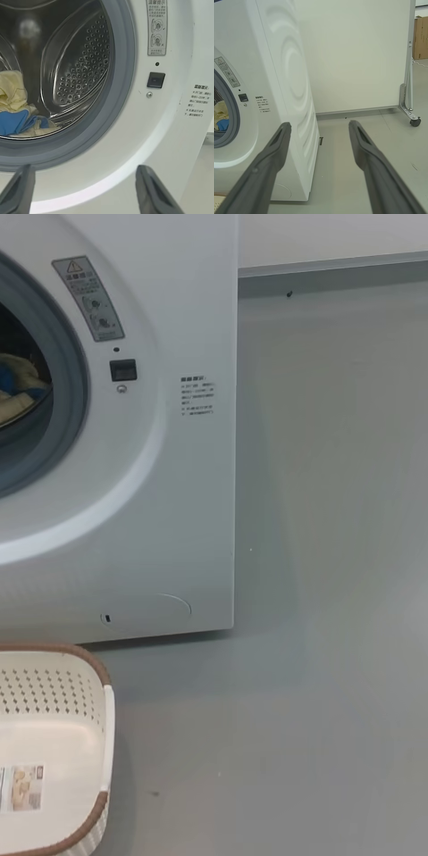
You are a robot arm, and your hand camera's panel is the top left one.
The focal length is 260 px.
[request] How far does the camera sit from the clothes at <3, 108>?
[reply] approx. 47.3 cm
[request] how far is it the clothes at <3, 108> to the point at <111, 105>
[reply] approx. 22.1 cm
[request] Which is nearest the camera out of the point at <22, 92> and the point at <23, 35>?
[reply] the point at <22, 92>
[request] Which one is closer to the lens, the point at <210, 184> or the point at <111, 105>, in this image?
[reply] the point at <111, 105>
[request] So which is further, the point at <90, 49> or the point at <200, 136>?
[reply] the point at <90, 49>
